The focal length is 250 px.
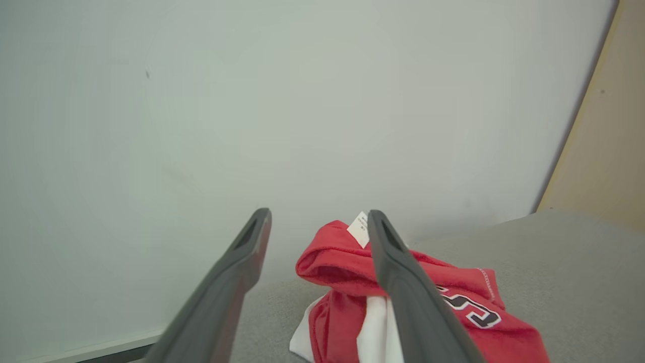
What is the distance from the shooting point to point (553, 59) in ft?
2.245

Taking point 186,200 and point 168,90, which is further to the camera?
point 186,200

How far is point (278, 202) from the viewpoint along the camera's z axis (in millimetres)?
539

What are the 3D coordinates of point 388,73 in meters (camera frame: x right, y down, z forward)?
(0.143, -0.271, 0.512)

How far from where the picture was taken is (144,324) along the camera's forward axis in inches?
20.91

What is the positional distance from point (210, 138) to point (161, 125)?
77 mm

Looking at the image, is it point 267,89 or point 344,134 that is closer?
point 267,89

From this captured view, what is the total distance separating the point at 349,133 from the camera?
21.10 inches

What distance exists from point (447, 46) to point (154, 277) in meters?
0.805

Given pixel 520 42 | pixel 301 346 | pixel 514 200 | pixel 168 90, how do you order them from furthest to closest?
pixel 514 200 → pixel 520 42 → pixel 168 90 → pixel 301 346

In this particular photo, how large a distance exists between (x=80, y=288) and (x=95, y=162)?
0.846 ft

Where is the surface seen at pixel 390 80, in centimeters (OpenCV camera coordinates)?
(14.9, -26.1, 52.0)

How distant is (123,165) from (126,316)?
33.6 cm

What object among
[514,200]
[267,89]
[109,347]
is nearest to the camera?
[267,89]

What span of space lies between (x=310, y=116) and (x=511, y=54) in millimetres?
584

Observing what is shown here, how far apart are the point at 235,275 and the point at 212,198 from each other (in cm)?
44.5

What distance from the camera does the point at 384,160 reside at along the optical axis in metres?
0.602

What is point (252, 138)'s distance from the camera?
0.461 metres

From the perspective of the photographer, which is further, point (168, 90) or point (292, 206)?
point (292, 206)

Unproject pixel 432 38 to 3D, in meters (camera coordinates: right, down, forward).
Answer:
(0.242, -0.355, 0.515)

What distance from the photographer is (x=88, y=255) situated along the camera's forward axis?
430 millimetres

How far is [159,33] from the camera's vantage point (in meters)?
0.348

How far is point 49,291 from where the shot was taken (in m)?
0.425
